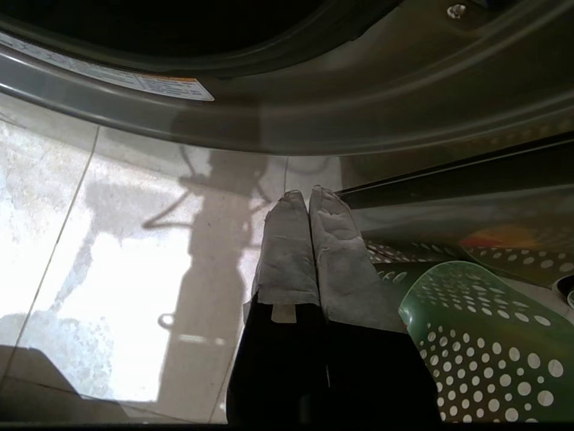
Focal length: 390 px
further back: the spot at x=17, y=372 or the spot at x=414, y=218: the spot at x=17, y=372
estimated depth of the spot at x=33, y=182: 63.0 centimeters
distant one of the basket near x=494, y=340, the spot at x=480, y=279: the basket near x=494, y=340
sensor-to-spot at x=84, y=229 distance: 64.5 centimeters
